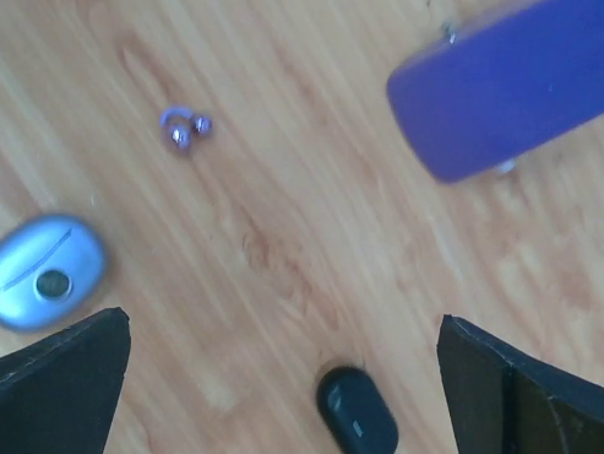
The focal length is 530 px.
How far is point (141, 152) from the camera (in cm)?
29.2
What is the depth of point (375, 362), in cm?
34.2
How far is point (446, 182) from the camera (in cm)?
36.0
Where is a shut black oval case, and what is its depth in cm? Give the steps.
Location: (357, 416)
Opposite edges: (331, 431), (384, 401)
Span in the image = √((384 − 331)² + (431 − 401)²) = 61 px
Real span ≈ 3.7 cm
Distance from the camera = focal length × real span ÷ span in the image = 530 × 3.7 ÷ 61 = 32.1 cm
